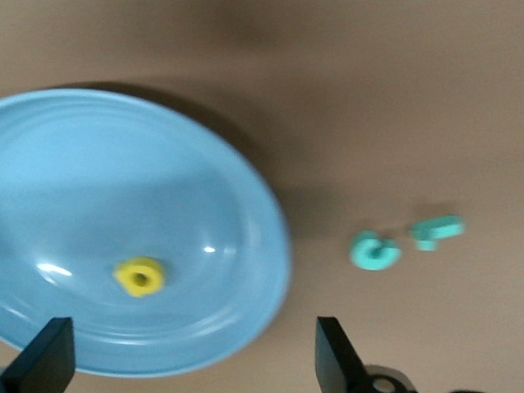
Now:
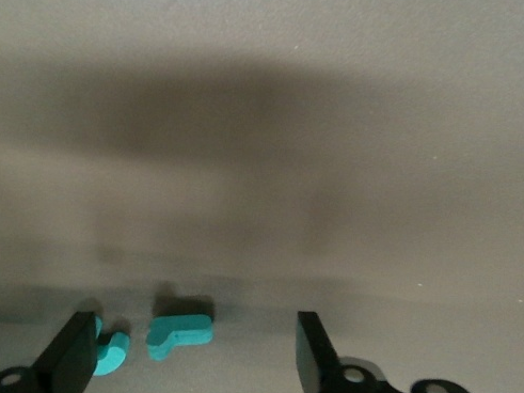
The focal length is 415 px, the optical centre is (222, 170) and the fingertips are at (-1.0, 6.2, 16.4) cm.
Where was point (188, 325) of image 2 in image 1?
[441, 223]
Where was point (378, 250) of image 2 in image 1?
out of view
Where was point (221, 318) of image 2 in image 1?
[466, 213]
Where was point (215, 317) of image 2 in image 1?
[460, 214]
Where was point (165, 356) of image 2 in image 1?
[434, 246]
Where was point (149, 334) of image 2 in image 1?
[414, 234]
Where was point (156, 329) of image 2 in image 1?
[417, 230]
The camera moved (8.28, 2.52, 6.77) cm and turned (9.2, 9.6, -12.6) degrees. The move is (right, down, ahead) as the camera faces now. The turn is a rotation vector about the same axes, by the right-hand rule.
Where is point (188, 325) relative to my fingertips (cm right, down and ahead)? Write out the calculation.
Match in image 1: (441, 223)
Lens distortion: small
With the camera's turn undone = (441, 223) rotated by (-9.2, -9.6, 12.6) degrees = (343, 325)
Disparity in x = 343 - 188 = 155 px
Pixels from centre = 343 - 222 = 121 px
Depth = (focal length × move right - pixels from centre × move ahead) / disparity = (415 × 8.28 - 121 × 6.77) / 155 = (3436.2 - 819.17) / 155 = 2617.03 / 155 = 16.9 cm
Right of the camera = (x - centre x) × depth / focal length = (188 - 222) × 16.9 / 415 = -1.4 cm
Down from the camera = (y - centre y) × depth / focal length = (325 - 170) × 16.9 / 415 = 6.3 cm
From the fingertips = (right, down, depth) - fingertips = (-1.4, 6.3, 16.9) - (-1.0, 6.2, 16.4) = (-0.4, 0.1, 0.5) cm
Between the fingers? yes
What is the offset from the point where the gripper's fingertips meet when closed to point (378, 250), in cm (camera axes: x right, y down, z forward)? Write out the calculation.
Match in image 1: out of view, so can't triangulate
Estimated depth ≈ 16.2 cm
Right of the camera = (x - centre x) × depth / focal length = (378 - 222) × 16.2 / 415 = 6.1 cm
Down from the camera = (y - centre y) × depth / focal length = (250 - 170) × 16.2 / 415 = 3.1 cm
From the fingertips = (right, down, depth) - fingertips = (6.1, 3.1, 16.2) - (-1.0, 6.2, 16.4) = (7.1, -3.1, -0.2) cm
Between the fingers? no
